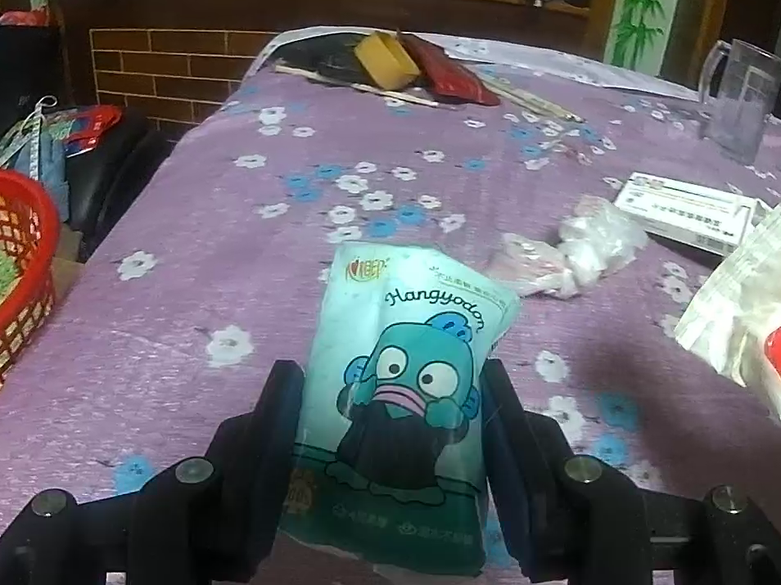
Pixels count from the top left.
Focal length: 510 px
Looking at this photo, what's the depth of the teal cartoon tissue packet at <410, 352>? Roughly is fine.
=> Approximately 10 centimetres.
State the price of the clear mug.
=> Can't tell from the photo
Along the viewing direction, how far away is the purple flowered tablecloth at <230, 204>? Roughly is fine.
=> About 33 centimetres.
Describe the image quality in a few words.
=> Somewhat soft and grainy, indoor lighting
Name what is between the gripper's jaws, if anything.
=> A teal Hangyodon cartoon packet
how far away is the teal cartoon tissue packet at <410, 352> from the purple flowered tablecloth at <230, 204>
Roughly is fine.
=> It's about 25 centimetres.
